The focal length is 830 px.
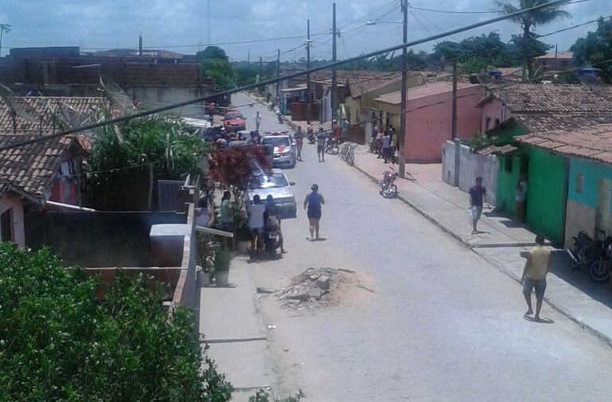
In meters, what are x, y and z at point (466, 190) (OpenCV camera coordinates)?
(5.64, -0.37, 29.16)

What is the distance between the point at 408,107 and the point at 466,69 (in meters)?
26.0

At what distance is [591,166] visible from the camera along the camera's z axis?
17.7 meters

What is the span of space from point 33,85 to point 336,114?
2512cm

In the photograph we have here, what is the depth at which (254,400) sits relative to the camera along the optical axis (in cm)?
570

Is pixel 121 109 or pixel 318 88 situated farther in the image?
pixel 318 88

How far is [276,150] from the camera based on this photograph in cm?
3784

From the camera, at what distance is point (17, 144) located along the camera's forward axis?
720 cm

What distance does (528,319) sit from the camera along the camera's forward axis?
14.0m

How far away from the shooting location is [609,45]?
173ft

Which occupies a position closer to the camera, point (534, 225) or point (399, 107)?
point (534, 225)

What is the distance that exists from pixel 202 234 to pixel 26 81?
26.8 metres

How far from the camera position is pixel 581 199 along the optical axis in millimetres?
18359

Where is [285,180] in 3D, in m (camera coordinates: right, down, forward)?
(-0.63, -0.64, 25.58)

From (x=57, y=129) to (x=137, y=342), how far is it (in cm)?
1549

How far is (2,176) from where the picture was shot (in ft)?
47.7

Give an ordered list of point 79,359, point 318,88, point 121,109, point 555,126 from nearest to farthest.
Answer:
1. point 79,359
2. point 121,109
3. point 555,126
4. point 318,88

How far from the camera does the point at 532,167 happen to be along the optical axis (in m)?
22.4

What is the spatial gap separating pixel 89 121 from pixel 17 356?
1602 cm

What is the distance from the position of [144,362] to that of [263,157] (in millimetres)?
15326

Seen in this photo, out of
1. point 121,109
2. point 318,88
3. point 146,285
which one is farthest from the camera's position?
point 318,88

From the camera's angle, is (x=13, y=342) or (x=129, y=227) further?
(x=129, y=227)

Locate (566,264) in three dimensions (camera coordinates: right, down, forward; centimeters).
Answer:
(567, 139, 1805)
